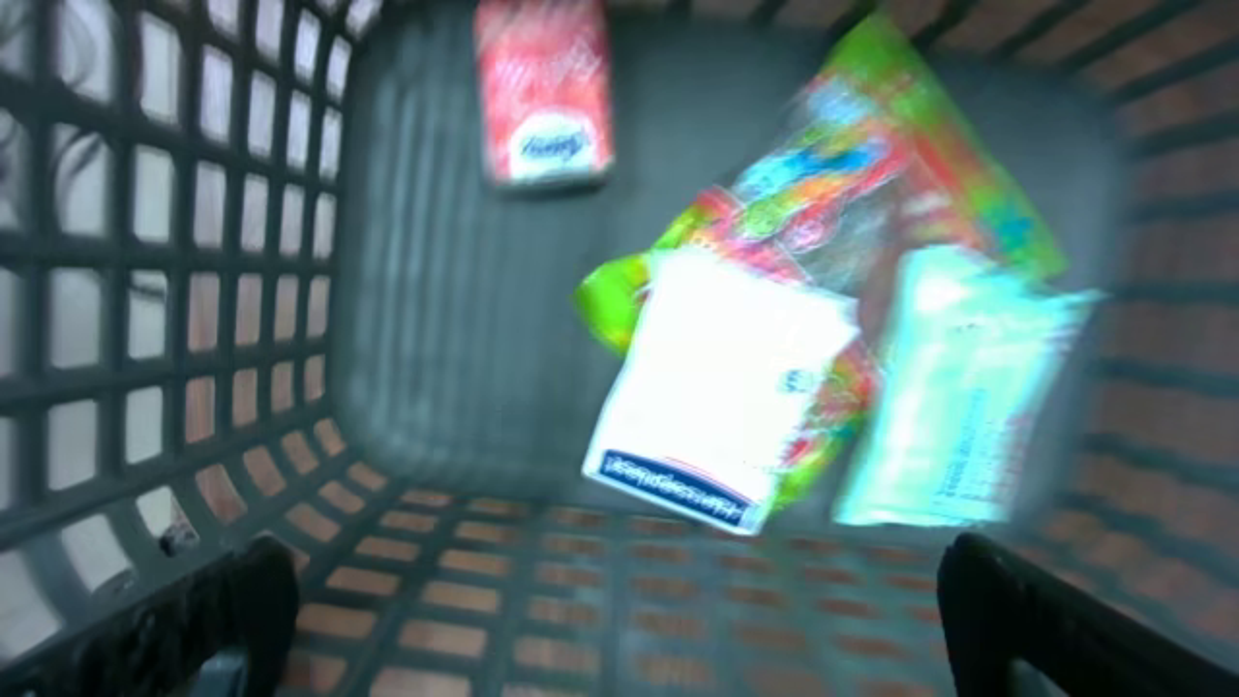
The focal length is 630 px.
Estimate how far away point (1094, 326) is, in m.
0.29
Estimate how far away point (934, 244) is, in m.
0.26
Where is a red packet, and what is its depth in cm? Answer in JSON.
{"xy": [544, 64], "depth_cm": 26.0}
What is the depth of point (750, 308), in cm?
24.5
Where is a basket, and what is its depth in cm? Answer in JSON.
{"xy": [306, 374], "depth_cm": 27.0}
